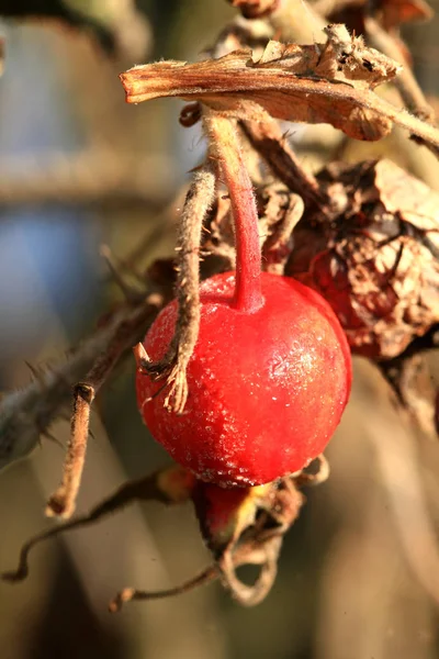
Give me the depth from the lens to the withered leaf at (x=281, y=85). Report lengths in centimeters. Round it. 11
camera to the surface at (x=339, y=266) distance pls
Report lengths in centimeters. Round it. 13
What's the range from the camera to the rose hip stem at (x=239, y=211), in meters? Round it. 0.11
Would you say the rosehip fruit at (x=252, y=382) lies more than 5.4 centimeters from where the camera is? yes
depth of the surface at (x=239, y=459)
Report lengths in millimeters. 111
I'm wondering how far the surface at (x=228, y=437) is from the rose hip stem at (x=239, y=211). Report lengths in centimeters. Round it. 2
